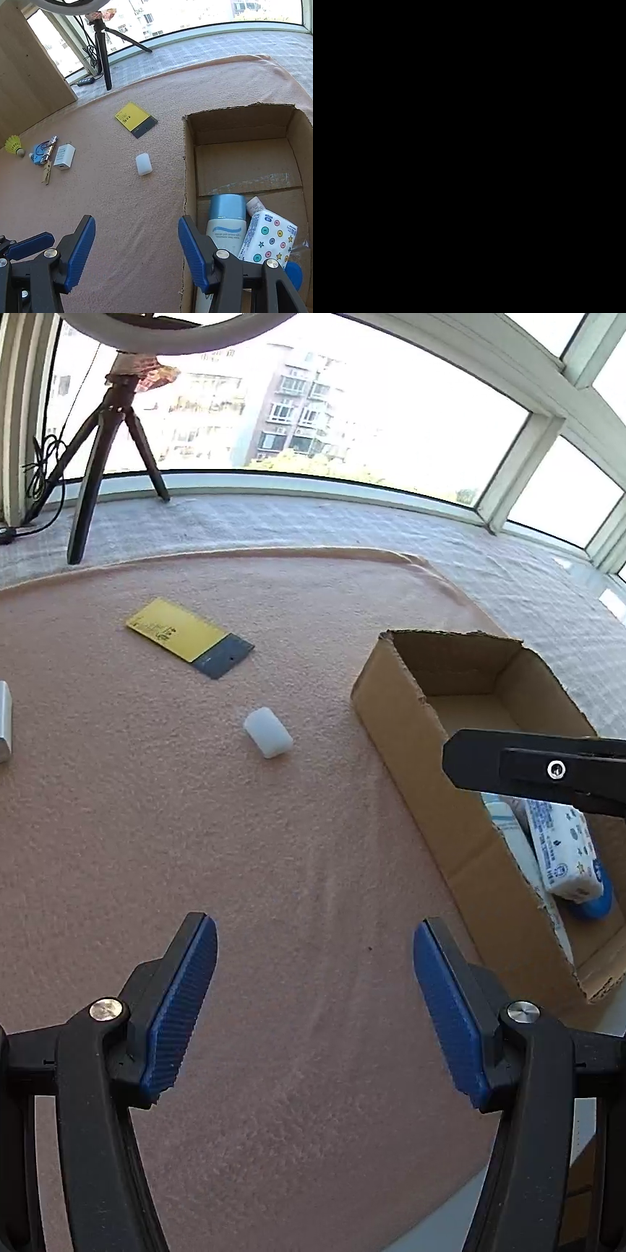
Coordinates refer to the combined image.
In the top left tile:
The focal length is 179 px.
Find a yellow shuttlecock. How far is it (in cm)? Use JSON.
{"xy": [14, 145], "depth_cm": 44.9}
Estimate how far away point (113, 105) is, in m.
0.376
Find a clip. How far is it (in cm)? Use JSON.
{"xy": [46, 171], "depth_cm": 35.5}
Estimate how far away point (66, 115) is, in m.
0.445
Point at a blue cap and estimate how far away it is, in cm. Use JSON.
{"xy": [227, 207], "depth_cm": 17.0}
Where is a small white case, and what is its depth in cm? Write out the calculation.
Pixel: (143, 164)
Edge pixels: (141, 153), (145, 174)
Apparent size = sqrt((145 - 141)**2 + (174 - 153)**2) = 21 px
Real size ~ 3.3 cm
Distance = focal length * real size / apparent size = 179 * 3.3 / 21 = 28.1 cm
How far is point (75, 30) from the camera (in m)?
0.373
